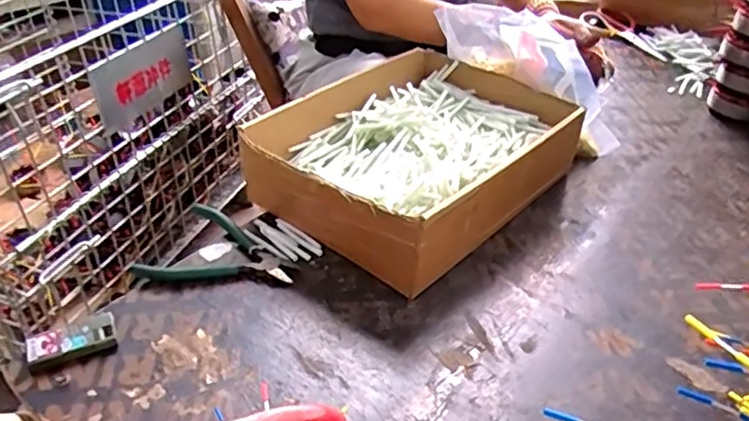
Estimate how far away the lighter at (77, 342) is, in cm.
50.7
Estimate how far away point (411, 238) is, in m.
0.647
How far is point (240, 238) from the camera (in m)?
0.584
